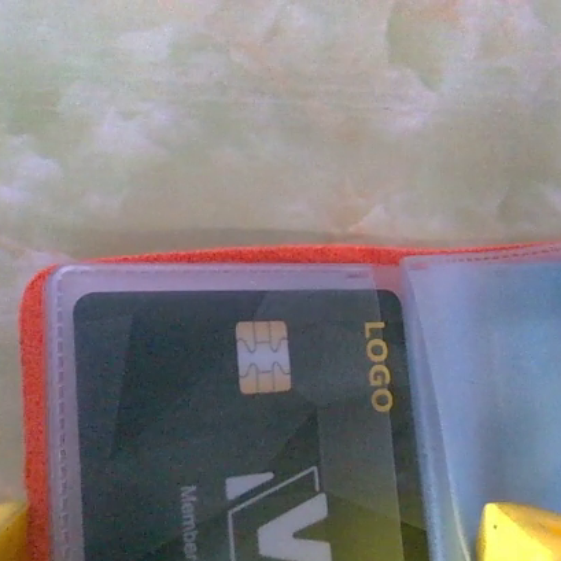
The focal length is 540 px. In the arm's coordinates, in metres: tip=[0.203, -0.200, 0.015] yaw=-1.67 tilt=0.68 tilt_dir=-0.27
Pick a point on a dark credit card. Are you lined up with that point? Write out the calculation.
Dark credit card: at (229, 467)
Spot straight below the gripper: (262, 497)
Error right in the image ≈ -0.007 m
Error up in the image ≈ 0.007 m
Image right, in the arm's axes = (cos(yaw), sin(yaw)) = (cos(-1.67), sin(-1.67)) = (-0.099, -0.995)
Image up, in the arm's axes = (-sin(yaw), cos(yaw)) = (0.995, -0.099)
Move = error right × image right + error up × image up = -0.007 × (-0.099, -0.995) + 0.007 × (0.995, -0.099) = (0.008, 0.006) m
Target = tip + move = (0.203, -0.200) + (0.008, 0.006) = (0.211, -0.194) m
Distance to move = √(0.008² + 0.006²) = 0.010 m
Lined up (within 0.02 m)? 0.010 < 0.02, so yes
